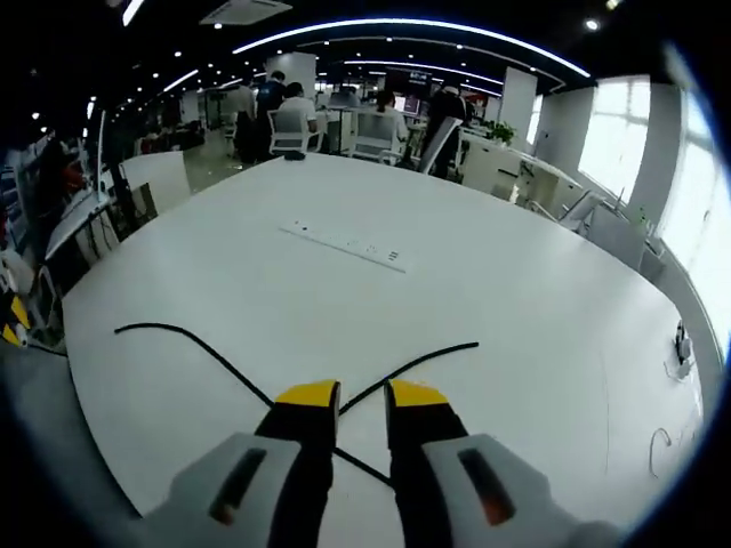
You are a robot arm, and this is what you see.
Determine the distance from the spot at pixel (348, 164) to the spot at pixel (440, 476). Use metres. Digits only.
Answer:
1.009
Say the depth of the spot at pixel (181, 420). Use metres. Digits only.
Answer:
0.190
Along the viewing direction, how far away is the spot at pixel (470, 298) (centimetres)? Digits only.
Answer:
38.5
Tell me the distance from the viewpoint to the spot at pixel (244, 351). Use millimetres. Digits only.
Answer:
282
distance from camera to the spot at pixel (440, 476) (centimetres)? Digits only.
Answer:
4.3
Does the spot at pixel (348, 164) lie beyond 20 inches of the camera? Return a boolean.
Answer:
True
